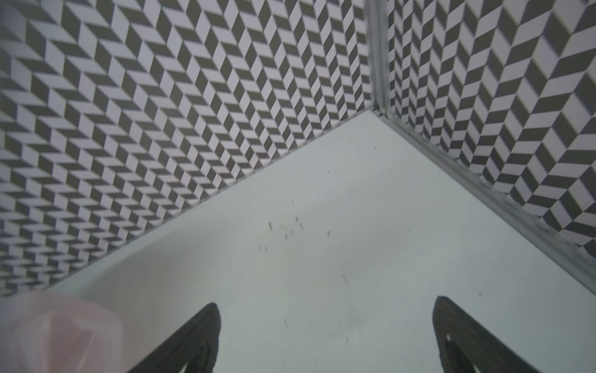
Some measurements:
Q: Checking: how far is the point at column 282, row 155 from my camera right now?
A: The camera sees the point at column 282, row 155 at a depth of 50.0 cm.
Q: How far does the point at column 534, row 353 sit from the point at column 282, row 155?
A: The distance of the point at column 282, row 155 from the point at column 534, row 353 is about 46.3 cm.
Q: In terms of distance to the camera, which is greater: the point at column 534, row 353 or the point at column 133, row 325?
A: Out of the point at column 534, row 353 and the point at column 133, row 325, the one further from the camera is the point at column 133, row 325.
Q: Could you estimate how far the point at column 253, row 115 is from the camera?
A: Measured from the camera, the point at column 253, row 115 is 43.9 cm away.
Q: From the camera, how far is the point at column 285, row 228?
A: Looking through the camera, the point at column 285, row 228 is about 36.8 cm away.
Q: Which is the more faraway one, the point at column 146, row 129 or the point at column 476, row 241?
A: Between the point at column 146, row 129 and the point at column 476, row 241, the greater distance from the camera belongs to the point at column 146, row 129.
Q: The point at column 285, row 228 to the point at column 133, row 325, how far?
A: The segment joining the point at column 285, row 228 and the point at column 133, row 325 has a length of 28.3 cm.
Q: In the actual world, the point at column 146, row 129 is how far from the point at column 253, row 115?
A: From the point at column 146, row 129 to the point at column 253, row 115 it is 19.8 cm.
